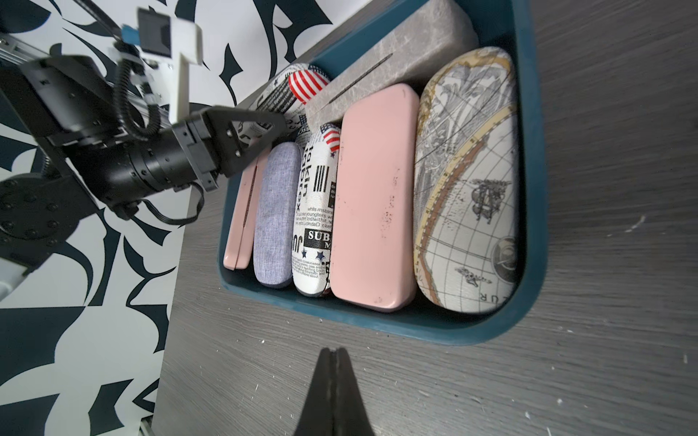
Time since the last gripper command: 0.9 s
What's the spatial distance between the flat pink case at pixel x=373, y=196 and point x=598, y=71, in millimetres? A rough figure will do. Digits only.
175
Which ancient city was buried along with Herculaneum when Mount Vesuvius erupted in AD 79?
Pompeii
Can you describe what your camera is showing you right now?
A teal tray filled with a row of cases in pink, lavender, grey and printed designs sits on a dark wood-grain surface. A black robotic arm with a gripper reaches in from the left, in front of a black-and-white patterned backdrop. The dark tips of your own gripper show at the bottom edge.
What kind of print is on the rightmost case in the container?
An old-fashioned map with grid lines
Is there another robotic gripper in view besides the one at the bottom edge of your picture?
Yes, a black one reaches in from the left.
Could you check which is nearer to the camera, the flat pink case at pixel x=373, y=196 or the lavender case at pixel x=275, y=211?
flat pink case
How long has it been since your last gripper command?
It has been 0.9 s since the last gripper command.
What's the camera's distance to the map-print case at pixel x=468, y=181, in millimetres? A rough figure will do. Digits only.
144
